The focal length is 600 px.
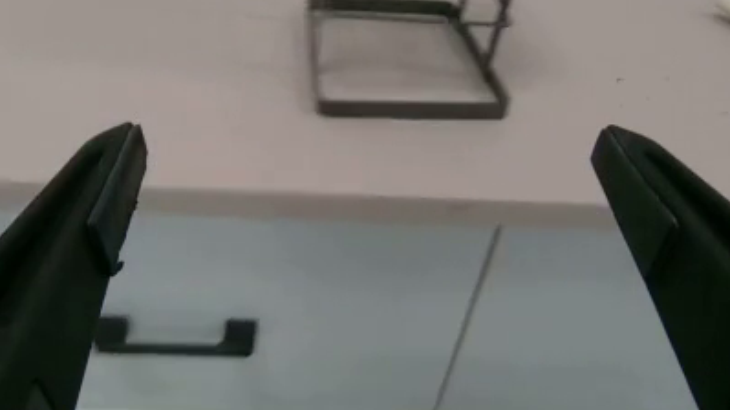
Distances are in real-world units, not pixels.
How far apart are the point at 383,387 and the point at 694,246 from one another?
0.34 meters

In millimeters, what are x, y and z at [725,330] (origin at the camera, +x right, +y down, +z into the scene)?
(53, 19, 93)

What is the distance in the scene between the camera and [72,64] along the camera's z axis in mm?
361

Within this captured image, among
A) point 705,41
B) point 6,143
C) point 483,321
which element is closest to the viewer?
point 6,143

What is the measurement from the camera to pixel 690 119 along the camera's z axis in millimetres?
386

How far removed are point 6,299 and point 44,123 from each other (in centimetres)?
26.3

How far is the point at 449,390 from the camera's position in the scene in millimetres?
418

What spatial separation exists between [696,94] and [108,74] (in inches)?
14.98

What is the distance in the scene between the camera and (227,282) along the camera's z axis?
337mm

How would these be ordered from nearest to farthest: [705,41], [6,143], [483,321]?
1. [6,143]
2. [483,321]
3. [705,41]

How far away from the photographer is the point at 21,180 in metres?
0.28

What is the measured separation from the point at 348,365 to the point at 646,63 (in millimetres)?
301

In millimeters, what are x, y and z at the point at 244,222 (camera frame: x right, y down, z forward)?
(-63, 10, 308)

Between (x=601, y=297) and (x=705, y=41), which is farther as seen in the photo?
(x=705, y=41)

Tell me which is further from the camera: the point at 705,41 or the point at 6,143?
the point at 705,41

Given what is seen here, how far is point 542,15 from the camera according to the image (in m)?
0.49

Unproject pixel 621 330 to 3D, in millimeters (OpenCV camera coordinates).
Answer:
(158, 78, 385)

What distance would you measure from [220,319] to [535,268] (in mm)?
184

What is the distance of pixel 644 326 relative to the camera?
38.4 centimetres

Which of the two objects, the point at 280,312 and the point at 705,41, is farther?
the point at 705,41

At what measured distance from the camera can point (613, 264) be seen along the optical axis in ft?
1.13

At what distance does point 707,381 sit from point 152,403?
0.39 meters

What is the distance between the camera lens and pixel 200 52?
0.39 metres
